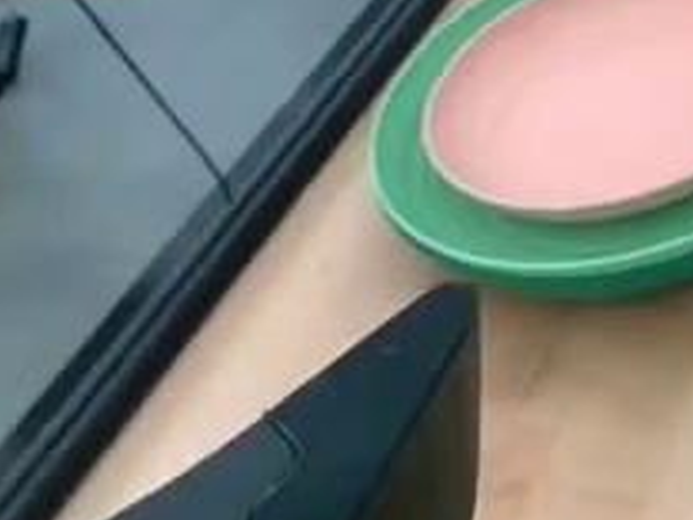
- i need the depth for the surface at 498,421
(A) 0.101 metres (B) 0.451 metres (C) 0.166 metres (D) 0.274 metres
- B
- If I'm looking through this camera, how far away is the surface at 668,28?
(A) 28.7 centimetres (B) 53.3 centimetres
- B
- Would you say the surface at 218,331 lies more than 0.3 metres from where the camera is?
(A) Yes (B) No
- A
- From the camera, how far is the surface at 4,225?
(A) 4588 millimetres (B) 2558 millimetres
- B
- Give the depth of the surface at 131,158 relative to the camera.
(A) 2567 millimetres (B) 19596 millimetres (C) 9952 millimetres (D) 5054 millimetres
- A
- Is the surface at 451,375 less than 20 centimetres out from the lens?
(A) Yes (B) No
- A
